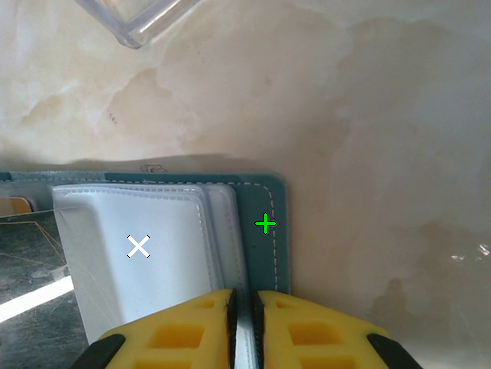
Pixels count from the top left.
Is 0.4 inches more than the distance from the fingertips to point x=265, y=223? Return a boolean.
False
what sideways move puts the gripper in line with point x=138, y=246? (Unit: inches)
left: 1.4
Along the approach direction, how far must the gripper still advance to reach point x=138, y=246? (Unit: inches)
0.4
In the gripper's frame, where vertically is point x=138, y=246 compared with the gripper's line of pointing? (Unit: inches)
up: 0.6
